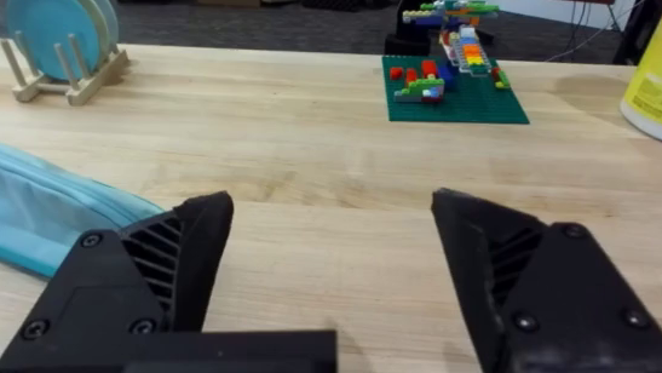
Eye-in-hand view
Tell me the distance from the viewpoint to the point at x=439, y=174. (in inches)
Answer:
Around 17.1 inches
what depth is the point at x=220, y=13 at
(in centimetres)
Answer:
Around 301.1 centimetres
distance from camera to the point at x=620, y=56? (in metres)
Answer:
Around 2.316 metres
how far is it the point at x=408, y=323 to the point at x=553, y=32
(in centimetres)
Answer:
Around 301.0 centimetres
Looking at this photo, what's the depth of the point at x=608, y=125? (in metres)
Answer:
Around 0.498 metres
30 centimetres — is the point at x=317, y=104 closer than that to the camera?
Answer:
No
